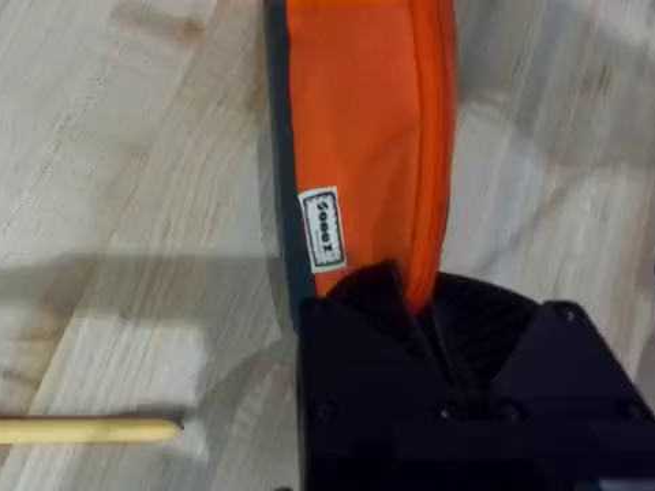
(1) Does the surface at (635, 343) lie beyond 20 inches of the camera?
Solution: no
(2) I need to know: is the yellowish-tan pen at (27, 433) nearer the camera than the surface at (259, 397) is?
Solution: yes
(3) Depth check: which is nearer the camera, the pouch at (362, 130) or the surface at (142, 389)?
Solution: the pouch at (362, 130)
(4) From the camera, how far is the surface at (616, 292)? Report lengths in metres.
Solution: approximately 0.33 metres
